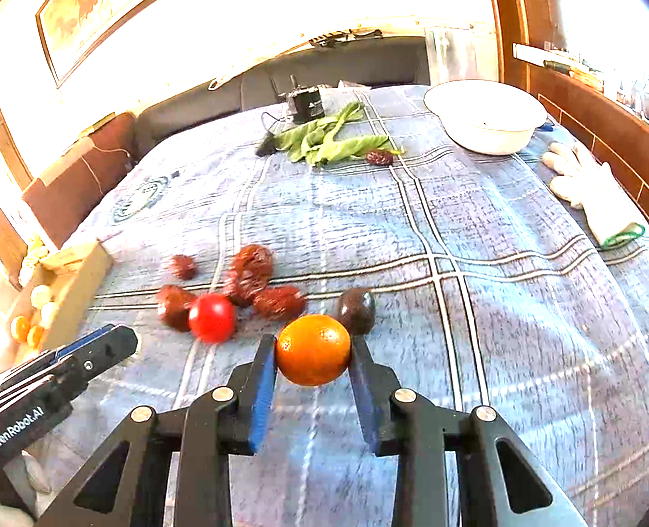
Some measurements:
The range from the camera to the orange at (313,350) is 10.3cm.
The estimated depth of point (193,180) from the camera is 34.8cm.
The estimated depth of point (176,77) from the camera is 120.1cm.
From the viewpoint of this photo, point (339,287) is 17.1cm away.
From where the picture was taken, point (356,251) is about 18.1cm away.
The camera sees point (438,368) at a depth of 12.2cm.
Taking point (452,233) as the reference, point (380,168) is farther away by 7.3cm.
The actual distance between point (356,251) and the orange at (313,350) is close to 9.2cm.
